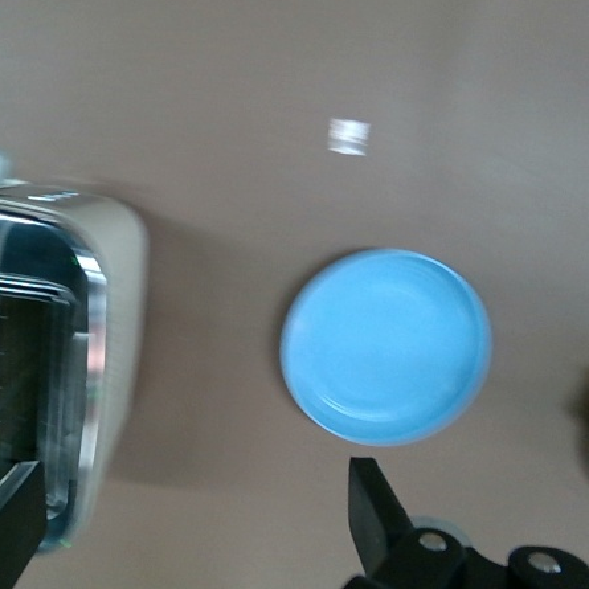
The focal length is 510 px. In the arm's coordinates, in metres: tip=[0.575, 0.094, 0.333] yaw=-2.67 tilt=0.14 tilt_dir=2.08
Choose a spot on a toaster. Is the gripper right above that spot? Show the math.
Toaster: pixel (41, 264)
Where the gripper would land: (220, 260)
Error right in the image ~ -0.103 m
Error up in the image ~ 0.037 m
Image right, in the arm's axes = (cos(yaw), sin(yaw)) = (cos(-2.67), sin(-2.67)) = (-0.891, -0.454)
Image up, in the arm's axes = (-sin(yaw), cos(yaw)) = (0.454, -0.891)
Move = error right * image right + error up * image up = -0.103 * (-0.891, -0.454) + 0.037 * (0.454, -0.891) = (0.109, 0.014) m
Target = tip + move = (0.575, 0.094) + (0.109, 0.014) = (0.684, 0.108) m
Distance to move = sqrt(0.109**2 + 0.014**2) = 0.110 m
Lined up (within 0.02 m)? 0.110 >= 0.02, so no
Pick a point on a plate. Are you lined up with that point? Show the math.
Plate: pixel (385, 351)
Where the gripper would land: (220, 260)
Error right in the image ~ 0.165 m
Error up in the image ~ -0.095 m
Image right, in the arm's axes = (cos(yaw), sin(yaw)) = (cos(-2.67), sin(-2.67)) = (-0.891, -0.454)
Image up, in the arm's axes = (-sin(yaw), cos(yaw)) = (0.454, -0.891)
Move = error right * image right + error up * image up = 0.165 * (-0.891, -0.454) + (-0.095) * (0.454, -0.891) = (-0.190, 0.010) m
Target = tip + move = (0.575, 0.094) + (-0.190, 0.010) = (0.385, 0.104) m
Distance to move = sqrt((-0.190)**2 + 0.010**2) = 0.190 m
Lined up (within 0.02 m)? 0.190 >= 0.02, so no
